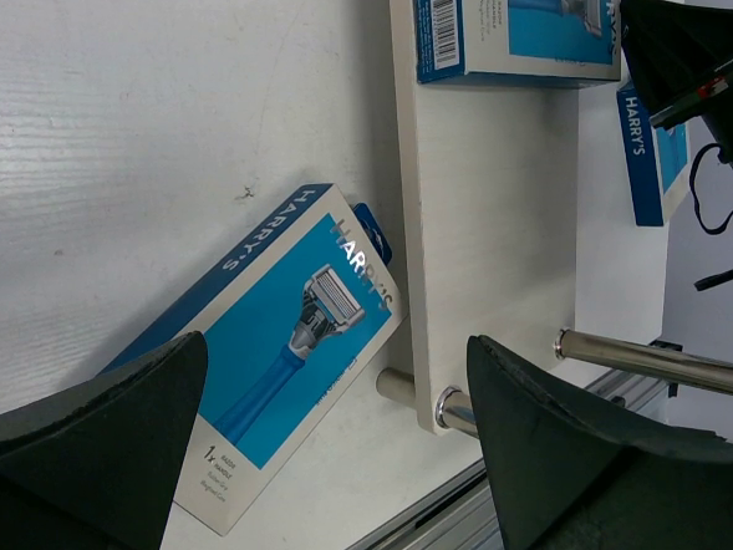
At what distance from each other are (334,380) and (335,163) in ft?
0.48

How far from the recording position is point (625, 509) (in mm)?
63

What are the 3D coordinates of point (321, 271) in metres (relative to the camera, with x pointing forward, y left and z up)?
(0.295, 0.027, 0.002)

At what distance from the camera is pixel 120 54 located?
9.53 inches

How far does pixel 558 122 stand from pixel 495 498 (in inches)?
13.72

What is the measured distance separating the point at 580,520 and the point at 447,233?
0.836 ft

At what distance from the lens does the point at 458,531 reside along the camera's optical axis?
1.602 feet

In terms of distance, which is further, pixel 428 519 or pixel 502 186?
pixel 428 519

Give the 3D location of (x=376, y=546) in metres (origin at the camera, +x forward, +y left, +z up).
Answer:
(0.411, -0.008, -0.233)

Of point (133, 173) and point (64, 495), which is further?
point (133, 173)

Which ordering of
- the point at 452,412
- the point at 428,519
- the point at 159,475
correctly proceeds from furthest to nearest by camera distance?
the point at 428,519, the point at 452,412, the point at 159,475

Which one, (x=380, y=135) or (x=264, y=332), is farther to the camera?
(x=380, y=135)

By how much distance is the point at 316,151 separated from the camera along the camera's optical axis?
32.5 centimetres

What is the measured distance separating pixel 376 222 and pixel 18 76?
0.750 ft

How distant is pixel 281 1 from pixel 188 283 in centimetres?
17.8

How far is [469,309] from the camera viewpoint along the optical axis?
346 mm

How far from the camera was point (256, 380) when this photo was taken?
275mm

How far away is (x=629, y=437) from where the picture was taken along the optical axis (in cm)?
7.4

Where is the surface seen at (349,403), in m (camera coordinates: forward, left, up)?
(0.369, 0.013, -0.098)

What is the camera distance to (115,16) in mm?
239

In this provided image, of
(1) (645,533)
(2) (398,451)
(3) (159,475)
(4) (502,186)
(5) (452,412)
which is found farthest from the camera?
(2) (398,451)

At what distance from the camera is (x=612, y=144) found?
605 millimetres

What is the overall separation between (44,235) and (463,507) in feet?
1.45
